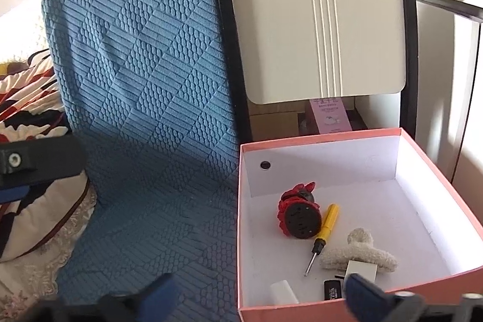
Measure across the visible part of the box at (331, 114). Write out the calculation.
True span ≈ 20.0 cm
Endpoints: (306, 117), (347, 113)
Span in pixels = sqrt((347 - 306)^2 + (117 - 113)^2) = 41 px
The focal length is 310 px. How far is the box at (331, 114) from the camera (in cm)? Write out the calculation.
Distance from the camera = focal length * true span / span in pixels = 310 * 20.0 / 41 = 151.2 cm
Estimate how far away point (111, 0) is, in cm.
43.4
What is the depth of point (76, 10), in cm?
43.8
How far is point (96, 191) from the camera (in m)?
0.648
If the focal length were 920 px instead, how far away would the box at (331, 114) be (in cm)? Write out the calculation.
Distance from the camera = focal length * true span / span in pixels = 920 * 20.0 / 41 = 448.8 cm
